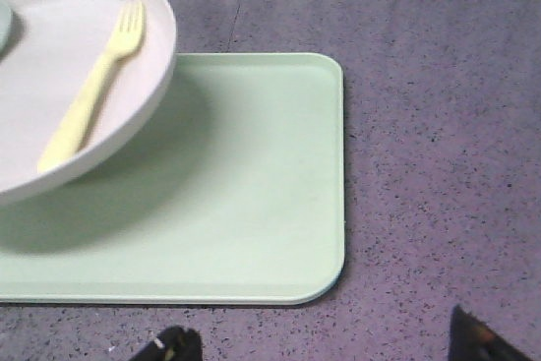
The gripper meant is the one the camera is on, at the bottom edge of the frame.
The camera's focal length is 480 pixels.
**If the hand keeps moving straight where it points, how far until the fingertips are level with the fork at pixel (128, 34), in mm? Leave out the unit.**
292

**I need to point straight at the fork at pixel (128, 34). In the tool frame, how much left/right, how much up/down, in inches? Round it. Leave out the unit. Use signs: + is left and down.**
6, -3

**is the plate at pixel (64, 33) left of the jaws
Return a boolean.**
true

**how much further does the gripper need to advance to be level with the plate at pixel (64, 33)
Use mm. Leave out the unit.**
319

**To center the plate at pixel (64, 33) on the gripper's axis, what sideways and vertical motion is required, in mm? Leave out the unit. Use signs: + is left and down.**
203, -77

